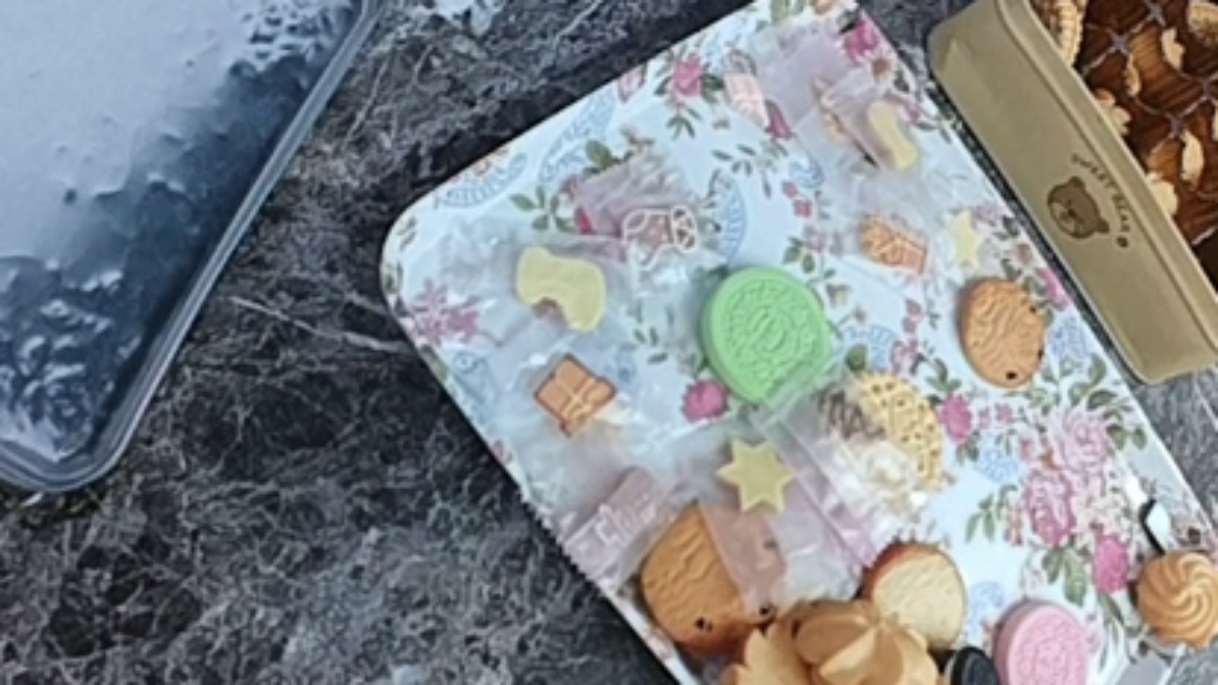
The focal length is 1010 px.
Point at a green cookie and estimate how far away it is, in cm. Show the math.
Pixel: (763, 318)
Edge pixels: (735, 275), (789, 383)
Span in pixels = sqrt((789 - 735)^2 + (383 - 275)^2) = 121 px
True span: about 3.7 cm
Distance = focal length * true span / span in pixels = 1010 * 3.7 / 121 = 30.9 cm
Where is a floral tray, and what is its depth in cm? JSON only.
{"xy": [1057, 463], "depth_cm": 36.1}
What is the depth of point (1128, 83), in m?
0.389
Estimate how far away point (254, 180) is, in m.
0.257
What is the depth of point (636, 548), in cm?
27.3
